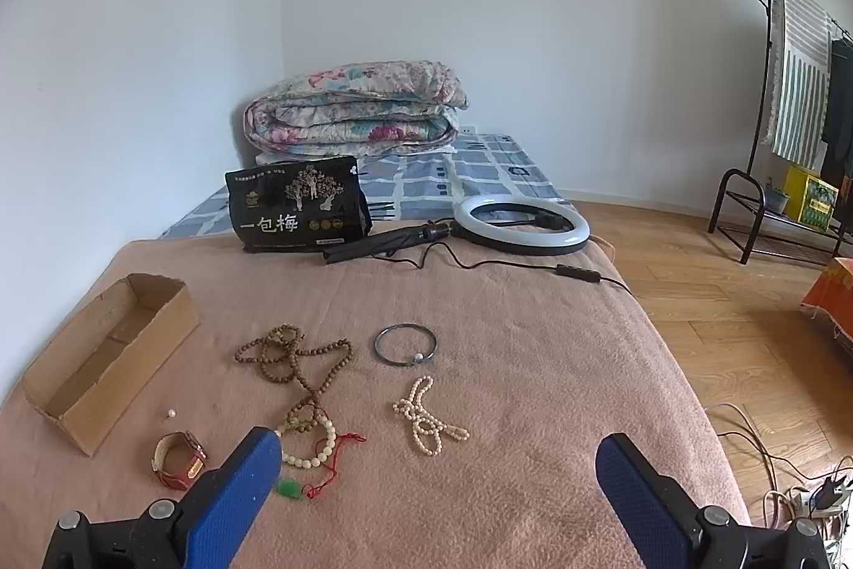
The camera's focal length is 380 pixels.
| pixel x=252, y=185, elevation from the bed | 126 mm |
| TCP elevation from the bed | 174 mm |
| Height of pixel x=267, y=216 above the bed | 72 mm |
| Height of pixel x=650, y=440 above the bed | 0 mm |
